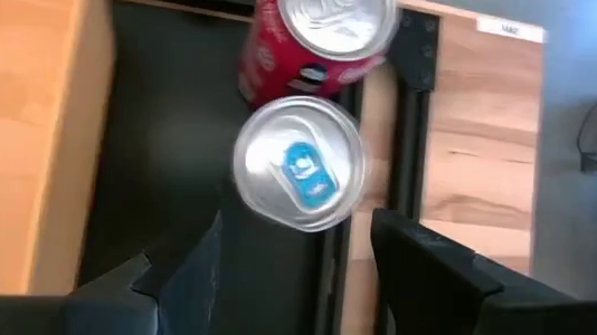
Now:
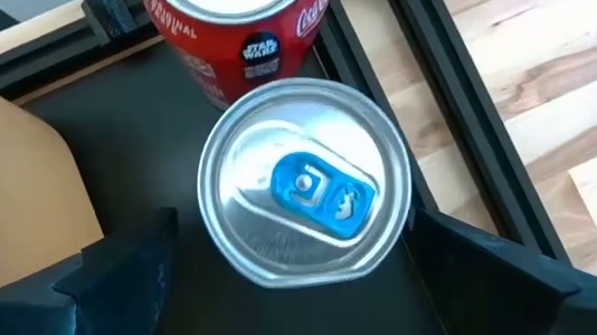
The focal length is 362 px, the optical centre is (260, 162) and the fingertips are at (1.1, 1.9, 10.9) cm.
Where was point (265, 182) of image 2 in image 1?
[282, 151]
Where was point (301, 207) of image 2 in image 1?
[293, 176]
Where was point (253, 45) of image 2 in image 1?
[310, 69]
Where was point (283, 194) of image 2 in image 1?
[286, 163]
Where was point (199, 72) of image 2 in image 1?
[260, 62]
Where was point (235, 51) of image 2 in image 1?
[298, 66]
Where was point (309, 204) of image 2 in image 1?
[298, 177]
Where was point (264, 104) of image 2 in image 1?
[305, 107]
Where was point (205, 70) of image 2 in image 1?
[266, 64]
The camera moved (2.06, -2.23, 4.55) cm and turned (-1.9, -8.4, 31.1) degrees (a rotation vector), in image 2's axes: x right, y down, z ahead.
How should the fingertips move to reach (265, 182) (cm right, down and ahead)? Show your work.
Same point in image 1: (282, 151)
Lens distortion: small
Corrected for the turn = (282, 151) rotated by (1.9, 8.4, -31.1) degrees = (321, 115)
Parallax in y = 115 - 182 = -67 px
Pixels from centre = 115 - 162 = -47 px
Depth = (focal length × move down - pixels from centre × move ahead) / parallax = (362 × (-2.23) - (-47) × 4.55) / (-67) = (-807.26 - (-213.85)) / (-67) = -593.41 / (-67) = 8.9 cm
Right of the camera = (x - centre x) × depth / focal length = (265 - 260) × 8.9 / 362 = 0.1 cm
Down from the camera = (y - centre y) × depth / focal length = (182 - 162) × 8.9 / 362 = 0.5 cm
Offset = (right, down, depth) - fingertips = (0.1, 0.5, 8.9) - (1.1, 1.9, 10.9) = (-1.0, -1.4, -2.0) cm
Between the fingers? no
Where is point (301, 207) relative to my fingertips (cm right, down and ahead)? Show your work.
Same point in image 1: (293, 176)
Lens distortion: small
Corrected for the turn = (293, 176) rotated by (1.9, 8.4, -31.1) degrees = (344, 131)
Parallax in y = 131 - 207 = -76 px
Pixels from centre = 131 - 162 = -31 px
Depth = (focal length × move down - pixels from centre × move ahead) / parallax = (362 × (-2.23) - (-31) × 4.55) / (-76) = (-807.26 - (-141.05)) / (-76) = -666.21 / (-76) = 8.8 cm
Right of the camera = (x - centre x) × depth / focal length = (301 - 260) × 8.8 / 362 = 1.0 cm
Down from the camera = (y - centre y) × depth / focal length = (207 - 162) × 8.8 / 362 = 1.1 cm
Offset = (right, down, depth) - fingertips = (1.0, 1.1, 8.8) - (1.1, 1.9, 10.9) = (-0.1, -0.8, -2.1) cm
Between the fingers? maybe
